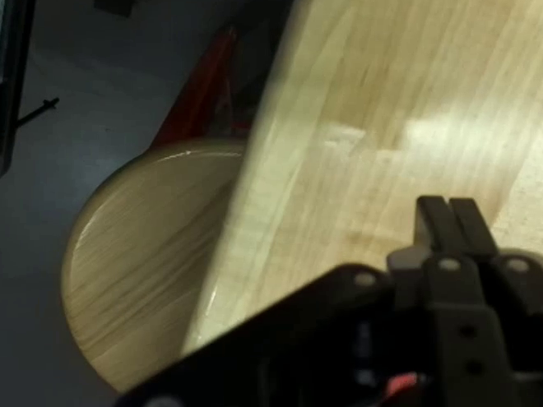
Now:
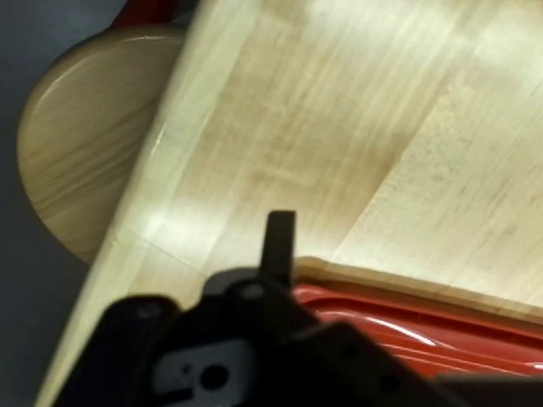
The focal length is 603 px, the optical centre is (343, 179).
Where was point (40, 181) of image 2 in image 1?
[85, 316]
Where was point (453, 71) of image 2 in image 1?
out of view
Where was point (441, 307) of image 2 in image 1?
out of view
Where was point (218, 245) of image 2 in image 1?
hidden
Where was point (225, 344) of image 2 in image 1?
on the gripper
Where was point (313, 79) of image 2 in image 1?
[405, 117]
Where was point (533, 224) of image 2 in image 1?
out of view
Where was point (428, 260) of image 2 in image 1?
out of view
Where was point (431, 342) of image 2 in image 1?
out of view
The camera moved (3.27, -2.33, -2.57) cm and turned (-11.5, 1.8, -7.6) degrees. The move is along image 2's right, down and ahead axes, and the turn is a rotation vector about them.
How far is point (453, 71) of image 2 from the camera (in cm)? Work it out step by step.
Same point in image 1: out of view, so can't triangulate
Depth by eye ~ 23.4 cm
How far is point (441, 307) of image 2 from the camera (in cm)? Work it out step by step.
Same point in image 1: out of view, so can't triangulate
Depth by eye ~ 29.6 cm
